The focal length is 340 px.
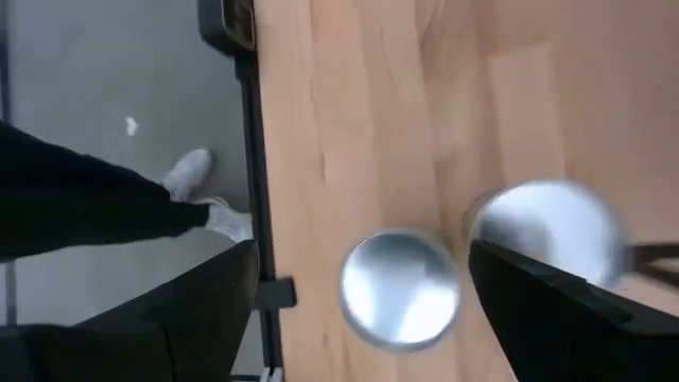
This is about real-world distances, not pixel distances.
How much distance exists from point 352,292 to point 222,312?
11.7cm

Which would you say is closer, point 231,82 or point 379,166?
point 379,166

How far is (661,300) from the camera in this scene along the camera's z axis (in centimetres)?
22.5

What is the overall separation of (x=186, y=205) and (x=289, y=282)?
86.2cm

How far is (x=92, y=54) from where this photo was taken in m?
1.512

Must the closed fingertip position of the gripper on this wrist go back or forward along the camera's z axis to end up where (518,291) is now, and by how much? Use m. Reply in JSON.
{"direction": "back", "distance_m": 0.026}

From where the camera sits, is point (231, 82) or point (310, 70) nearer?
point (310, 70)

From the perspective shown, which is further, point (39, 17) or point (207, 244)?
point (39, 17)

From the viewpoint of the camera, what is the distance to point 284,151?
313 mm

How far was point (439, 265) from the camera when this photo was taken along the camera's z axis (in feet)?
0.586

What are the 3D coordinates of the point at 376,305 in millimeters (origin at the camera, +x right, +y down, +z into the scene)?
(21, 60, 185)

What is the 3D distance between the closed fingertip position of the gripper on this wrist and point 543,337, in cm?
5.0

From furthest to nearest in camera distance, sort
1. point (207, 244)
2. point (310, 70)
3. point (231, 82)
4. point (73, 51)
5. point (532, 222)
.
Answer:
point (73, 51) → point (231, 82) → point (207, 244) → point (310, 70) → point (532, 222)

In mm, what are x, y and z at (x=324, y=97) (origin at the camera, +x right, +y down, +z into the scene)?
(-11, -86, 304)

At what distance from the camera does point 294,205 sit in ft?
1.009

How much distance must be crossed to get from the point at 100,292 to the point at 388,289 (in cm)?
153.2

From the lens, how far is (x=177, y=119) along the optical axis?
53.30 inches

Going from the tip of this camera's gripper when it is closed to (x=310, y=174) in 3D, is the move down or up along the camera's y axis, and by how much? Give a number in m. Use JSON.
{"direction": "up", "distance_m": 0.036}

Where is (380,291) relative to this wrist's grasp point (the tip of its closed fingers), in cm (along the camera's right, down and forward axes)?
(1.3, 3.4, 7.6)

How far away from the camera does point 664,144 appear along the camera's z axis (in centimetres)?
22.8

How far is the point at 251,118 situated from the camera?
12.82 inches

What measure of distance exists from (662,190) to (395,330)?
0.206m

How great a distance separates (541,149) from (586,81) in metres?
0.056

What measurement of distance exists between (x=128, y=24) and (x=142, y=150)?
1.822 feet

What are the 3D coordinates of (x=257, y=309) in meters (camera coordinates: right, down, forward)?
(-0.070, 0.102, 0.304)

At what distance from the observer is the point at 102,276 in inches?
52.71

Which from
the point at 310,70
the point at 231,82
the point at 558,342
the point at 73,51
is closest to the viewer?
the point at 558,342
